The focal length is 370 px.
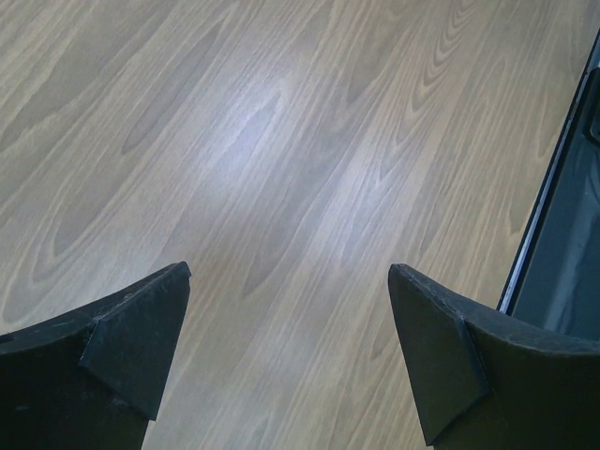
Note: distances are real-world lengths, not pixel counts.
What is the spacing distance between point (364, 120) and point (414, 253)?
0.476 feet

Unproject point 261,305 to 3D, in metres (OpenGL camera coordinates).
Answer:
(-0.036, -0.065, -0.321)

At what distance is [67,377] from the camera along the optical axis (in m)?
0.074

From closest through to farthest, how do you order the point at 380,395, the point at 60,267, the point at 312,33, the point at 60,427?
the point at 60,427 → the point at 60,267 → the point at 380,395 → the point at 312,33

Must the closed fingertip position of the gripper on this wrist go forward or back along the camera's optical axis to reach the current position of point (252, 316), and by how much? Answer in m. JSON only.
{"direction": "forward", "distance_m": 0.169}

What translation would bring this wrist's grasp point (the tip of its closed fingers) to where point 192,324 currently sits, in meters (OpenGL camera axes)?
(-0.085, -0.062, -0.154)

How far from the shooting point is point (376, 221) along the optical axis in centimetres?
36.4

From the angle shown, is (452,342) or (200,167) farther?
(200,167)

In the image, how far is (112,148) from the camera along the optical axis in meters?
0.302

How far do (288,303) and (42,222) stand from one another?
0.679ft

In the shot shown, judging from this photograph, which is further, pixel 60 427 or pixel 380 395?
pixel 380 395

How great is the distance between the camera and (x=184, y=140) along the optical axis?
0.320 metres

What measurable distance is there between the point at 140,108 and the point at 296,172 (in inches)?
5.77

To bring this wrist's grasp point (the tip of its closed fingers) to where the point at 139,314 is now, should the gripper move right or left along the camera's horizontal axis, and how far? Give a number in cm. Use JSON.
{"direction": "left", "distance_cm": 4.2}

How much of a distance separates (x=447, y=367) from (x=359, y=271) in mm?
259

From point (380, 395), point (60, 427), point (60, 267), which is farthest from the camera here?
point (380, 395)

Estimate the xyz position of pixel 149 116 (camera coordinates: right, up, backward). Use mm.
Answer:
(-132, 98, -313)

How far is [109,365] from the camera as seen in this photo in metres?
0.090

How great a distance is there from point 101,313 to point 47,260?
9.26 inches

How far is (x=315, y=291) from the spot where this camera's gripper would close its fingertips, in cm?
19.3

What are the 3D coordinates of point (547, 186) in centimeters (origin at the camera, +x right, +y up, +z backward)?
(29.4, 5.3, -43.5)

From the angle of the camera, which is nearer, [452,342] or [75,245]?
[452,342]

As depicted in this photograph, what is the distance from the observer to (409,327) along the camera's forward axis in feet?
0.415

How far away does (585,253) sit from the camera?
0.437m

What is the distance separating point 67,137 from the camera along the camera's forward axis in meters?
0.293

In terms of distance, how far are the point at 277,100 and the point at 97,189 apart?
177mm

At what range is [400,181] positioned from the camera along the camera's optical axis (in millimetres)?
378
